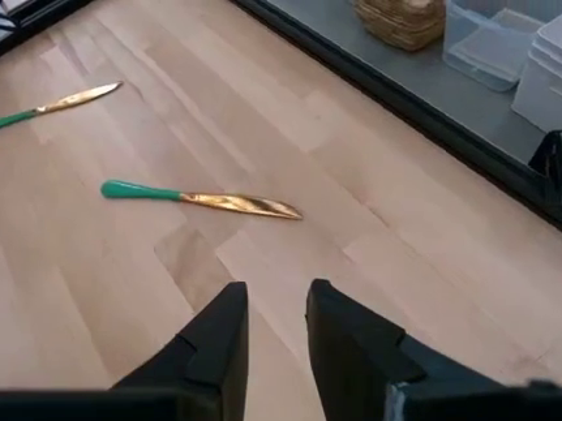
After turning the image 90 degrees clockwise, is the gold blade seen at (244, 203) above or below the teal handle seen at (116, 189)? below
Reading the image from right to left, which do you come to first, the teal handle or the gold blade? the gold blade
